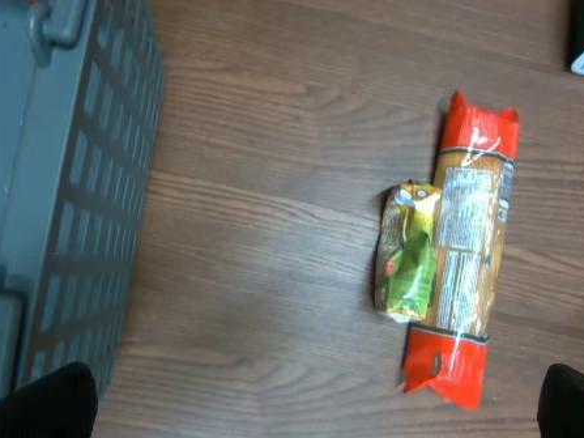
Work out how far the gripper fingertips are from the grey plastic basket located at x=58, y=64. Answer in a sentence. Measured at the fingertips, my distance to the grey plastic basket is 18.0 centimeters.
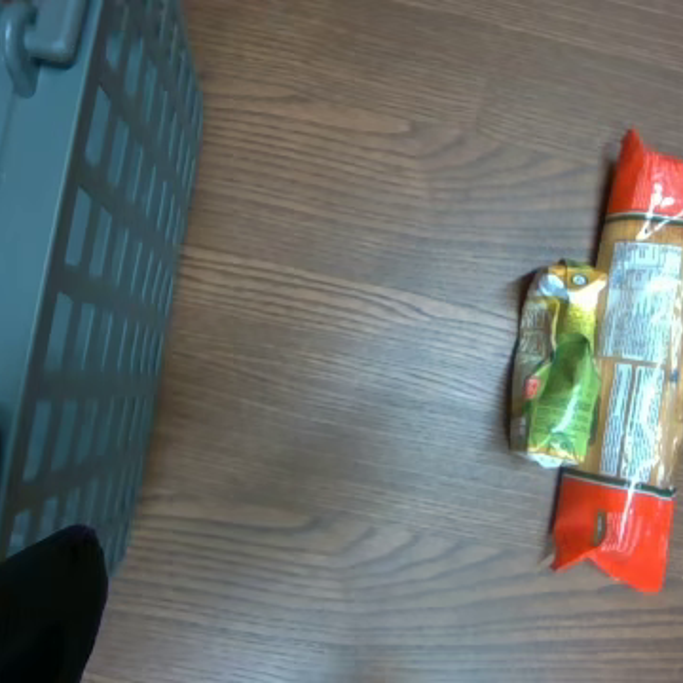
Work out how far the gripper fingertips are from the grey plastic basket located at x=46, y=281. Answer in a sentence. Measured at the fingertips, my distance to the grey plastic basket is 15.0 centimeters.
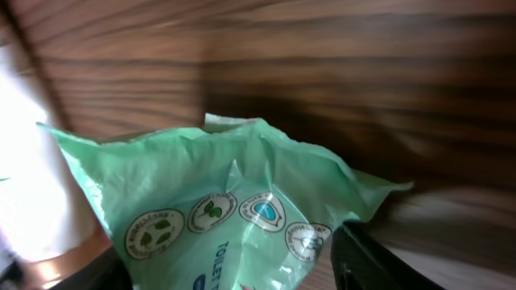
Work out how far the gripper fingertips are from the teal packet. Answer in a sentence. Measured at the fingertips, my distance to the teal packet is 2.8 centimeters.
